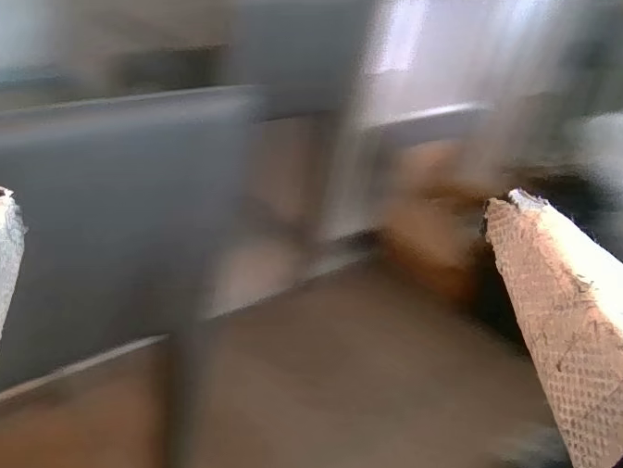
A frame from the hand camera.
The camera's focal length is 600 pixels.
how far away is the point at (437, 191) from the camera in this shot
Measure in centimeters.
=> Roughly 209.9 centimeters from the viewpoint.
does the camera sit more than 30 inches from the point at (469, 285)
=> Yes.
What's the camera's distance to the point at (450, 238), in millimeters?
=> Close to 1788 millimeters.
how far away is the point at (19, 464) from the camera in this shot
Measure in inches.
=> 40.8 inches.
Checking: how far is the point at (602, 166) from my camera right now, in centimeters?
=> Somewhere near 161.0 centimeters.
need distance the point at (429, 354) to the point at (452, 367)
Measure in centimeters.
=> Close to 6.2 centimeters.
